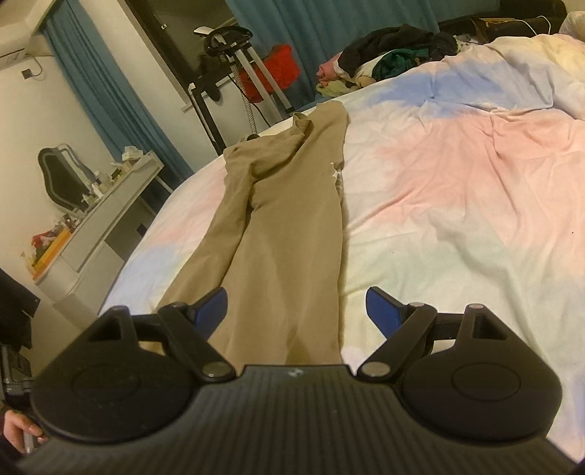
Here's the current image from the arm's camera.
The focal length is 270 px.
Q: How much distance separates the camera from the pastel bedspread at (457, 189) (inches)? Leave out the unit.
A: 9.6
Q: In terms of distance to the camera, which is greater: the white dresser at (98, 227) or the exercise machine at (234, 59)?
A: white dresser
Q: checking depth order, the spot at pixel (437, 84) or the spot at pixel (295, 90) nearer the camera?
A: spot at pixel (437, 84)
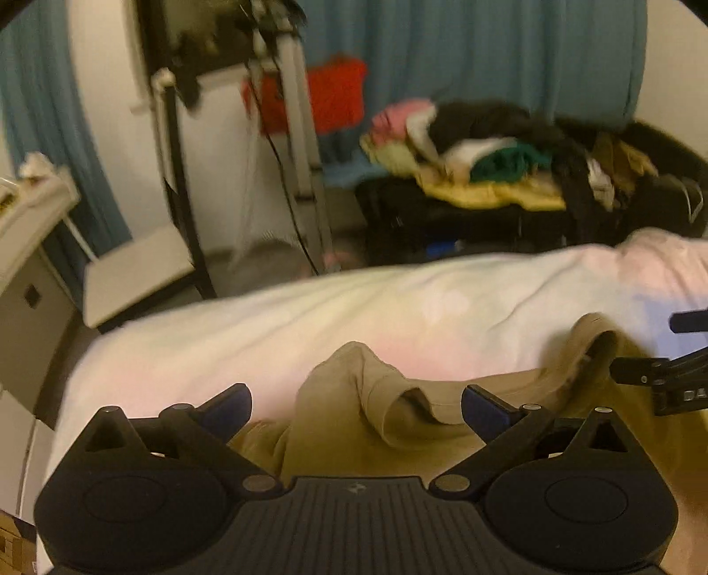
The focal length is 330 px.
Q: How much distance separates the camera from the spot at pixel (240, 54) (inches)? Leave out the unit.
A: 36.2
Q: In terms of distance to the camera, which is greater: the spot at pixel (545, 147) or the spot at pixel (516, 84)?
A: spot at pixel (516, 84)
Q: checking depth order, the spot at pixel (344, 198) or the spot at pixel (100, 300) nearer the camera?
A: spot at pixel (100, 300)
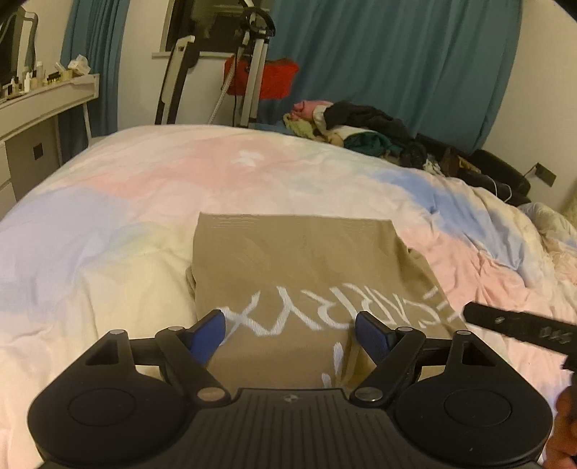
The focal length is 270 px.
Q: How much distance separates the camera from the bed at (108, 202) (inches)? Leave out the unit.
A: 11.7
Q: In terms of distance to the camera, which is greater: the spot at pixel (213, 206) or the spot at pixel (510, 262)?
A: spot at pixel (510, 262)
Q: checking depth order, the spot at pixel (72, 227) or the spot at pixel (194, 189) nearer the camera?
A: spot at pixel (72, 227)
